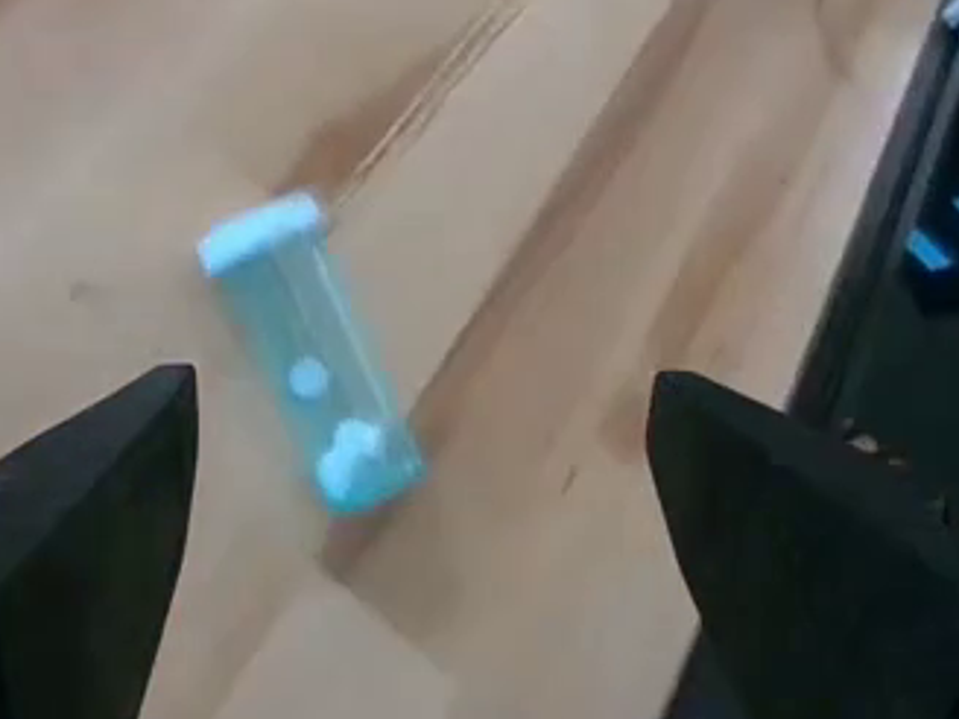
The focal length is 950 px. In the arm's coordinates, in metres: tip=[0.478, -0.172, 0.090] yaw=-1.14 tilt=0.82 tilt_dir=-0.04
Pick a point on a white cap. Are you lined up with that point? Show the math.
White cap: at (255, 229)
Spot straight below the gripper: (198, 495)
Gap right in the image ~ 0.005 m
Gap up in the image ~ 0.053 m
Image right, in the arm's axes = (cos(yaw), sin(yaw)) = (cos(-1.14), sin(-1.14)) = (0.418, -0.909)
Image up, in the arm's axes = (-sin(yaw), cos(yaw)) = (0.909, 0.418)
Move = gap right * image right + gap up * image up = 0.005 * (0.418, -0.909) + 0.053 * (0.909, 0.418) = (0.050, 0.018) m
New position = tip + move = (0.478, -0.172) + (0.050, 0.018) = (0.528, -0.154) m
Length of the move = sqrt(0.050**2 + 0.018**2) = 0.053 m
Lined up (within 0.02 m)? 0.053 >= 0.02, so no
